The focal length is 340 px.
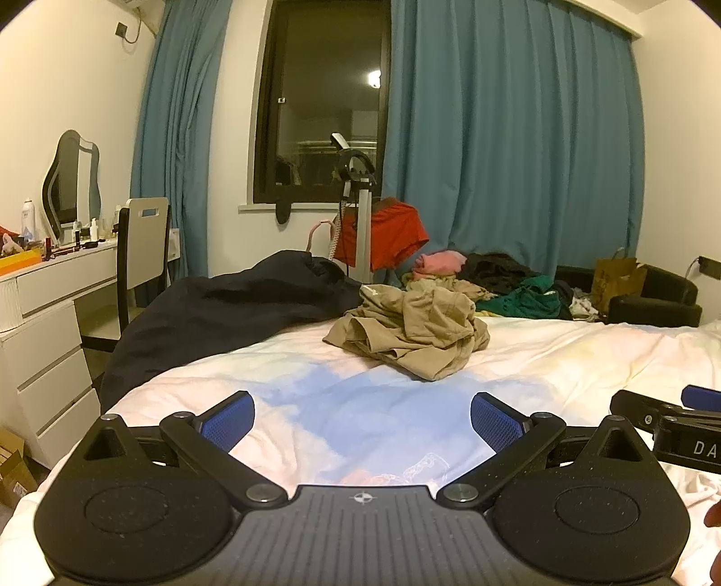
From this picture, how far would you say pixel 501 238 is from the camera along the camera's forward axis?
1602 millimetres

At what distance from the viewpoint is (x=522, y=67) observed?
1301 millimetres

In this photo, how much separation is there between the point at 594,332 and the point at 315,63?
1928 millimetres

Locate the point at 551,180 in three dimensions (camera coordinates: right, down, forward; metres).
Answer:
(1.025, -0.722, 1.516)

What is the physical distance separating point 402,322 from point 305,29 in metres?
1.975

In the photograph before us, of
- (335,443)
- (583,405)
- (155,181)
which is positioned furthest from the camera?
(155,181)

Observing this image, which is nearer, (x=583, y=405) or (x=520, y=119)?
(x=583, y=405)

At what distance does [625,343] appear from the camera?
0.602 metres

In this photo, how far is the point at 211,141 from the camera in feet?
5.087

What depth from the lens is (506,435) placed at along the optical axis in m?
0.101

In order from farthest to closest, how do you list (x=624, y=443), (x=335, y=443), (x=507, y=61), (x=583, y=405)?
(x=507, y=61) → (x=583, y=405) → (x=335, y=443) → (x=624, y=443)

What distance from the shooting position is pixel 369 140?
5.559ft

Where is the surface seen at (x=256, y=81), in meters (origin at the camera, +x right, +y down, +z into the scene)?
(-0.590, -1.277, 1.461)

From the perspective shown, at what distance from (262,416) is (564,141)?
1.914 m

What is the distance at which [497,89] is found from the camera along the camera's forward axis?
4.464ft

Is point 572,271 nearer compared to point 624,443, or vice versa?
point 624,443

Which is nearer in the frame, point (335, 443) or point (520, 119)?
point (335, 443)

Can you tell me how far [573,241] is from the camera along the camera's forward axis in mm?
1601

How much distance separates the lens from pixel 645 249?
4.950 feet

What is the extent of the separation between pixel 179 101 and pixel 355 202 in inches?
49.63

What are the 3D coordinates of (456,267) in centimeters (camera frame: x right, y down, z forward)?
(42.3, -20.7, 147.7)

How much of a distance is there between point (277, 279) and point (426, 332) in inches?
10.48

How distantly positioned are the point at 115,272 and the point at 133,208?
26.7cm
